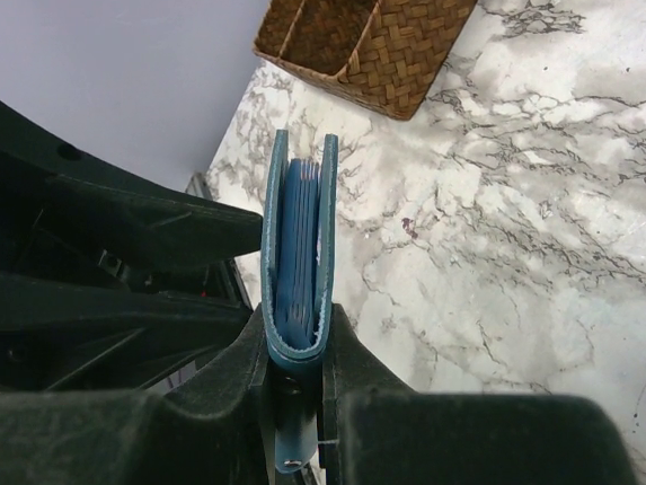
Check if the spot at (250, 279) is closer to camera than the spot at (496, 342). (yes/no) No.
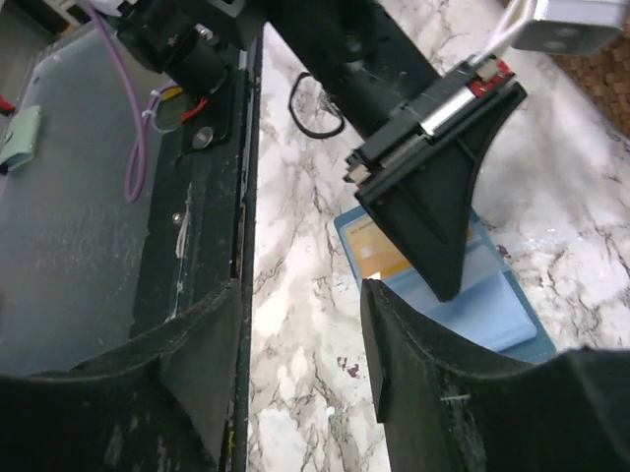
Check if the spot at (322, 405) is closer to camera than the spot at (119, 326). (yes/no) Yes.
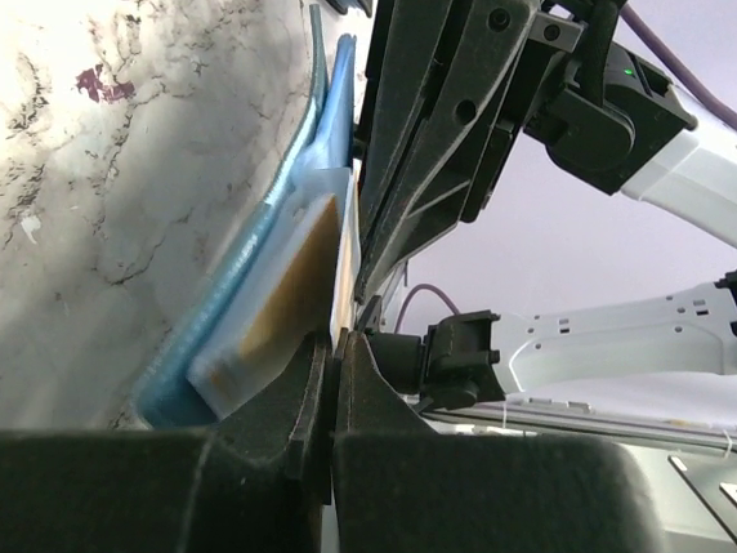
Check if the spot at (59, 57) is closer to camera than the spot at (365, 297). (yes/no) Yes.
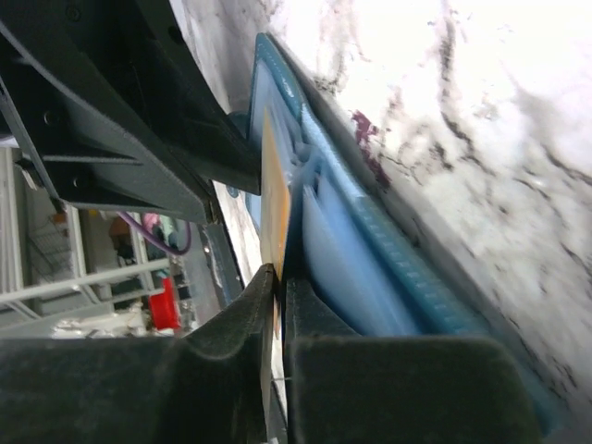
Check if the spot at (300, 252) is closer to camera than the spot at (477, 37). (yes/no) No.
